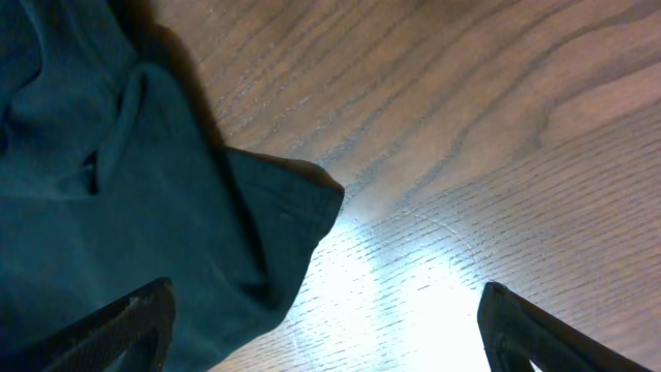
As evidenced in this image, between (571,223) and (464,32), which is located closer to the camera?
(464,32)

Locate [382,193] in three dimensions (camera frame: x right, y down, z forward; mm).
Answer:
(30, 5, 183)

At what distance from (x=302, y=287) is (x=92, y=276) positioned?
0.492ft

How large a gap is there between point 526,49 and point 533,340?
13.1 centimetres

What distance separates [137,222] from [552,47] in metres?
0.24

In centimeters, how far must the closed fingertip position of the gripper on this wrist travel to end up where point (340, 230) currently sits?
10.1

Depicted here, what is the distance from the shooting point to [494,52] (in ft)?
0.50

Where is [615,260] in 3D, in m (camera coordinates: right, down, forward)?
(0.153, 0.041, 0.176)

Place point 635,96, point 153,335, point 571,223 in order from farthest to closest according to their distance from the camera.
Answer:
point 571,223 → point 635,96 → point 153,335

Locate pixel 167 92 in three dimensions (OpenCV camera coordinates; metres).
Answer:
(-0.080, -0.046, 0.167)

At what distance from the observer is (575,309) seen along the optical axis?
0.619 feet

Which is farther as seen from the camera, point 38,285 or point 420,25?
point 38,285

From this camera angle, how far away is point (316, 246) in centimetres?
19.7

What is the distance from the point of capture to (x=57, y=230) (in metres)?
0.22

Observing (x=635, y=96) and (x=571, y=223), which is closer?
(x=635, y=96)

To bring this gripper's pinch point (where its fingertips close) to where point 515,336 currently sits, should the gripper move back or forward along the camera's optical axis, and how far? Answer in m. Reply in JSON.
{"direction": "back", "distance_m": 0.017}

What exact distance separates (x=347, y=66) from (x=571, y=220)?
0.14 metres

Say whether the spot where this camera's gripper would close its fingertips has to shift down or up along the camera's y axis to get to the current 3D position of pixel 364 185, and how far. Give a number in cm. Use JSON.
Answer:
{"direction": "up", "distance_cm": 3.4}

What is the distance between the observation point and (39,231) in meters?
0.23

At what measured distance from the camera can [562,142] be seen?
0.16 metres

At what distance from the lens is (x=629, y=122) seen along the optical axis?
0.15 metres

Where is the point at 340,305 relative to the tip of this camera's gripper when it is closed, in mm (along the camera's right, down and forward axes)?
(8, 41, 117)

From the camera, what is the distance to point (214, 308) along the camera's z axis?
0.715 ft

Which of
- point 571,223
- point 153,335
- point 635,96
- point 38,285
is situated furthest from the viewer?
point 38,285

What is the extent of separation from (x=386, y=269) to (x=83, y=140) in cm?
18.2

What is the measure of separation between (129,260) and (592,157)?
27.5cm

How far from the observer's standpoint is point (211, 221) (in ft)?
0.65
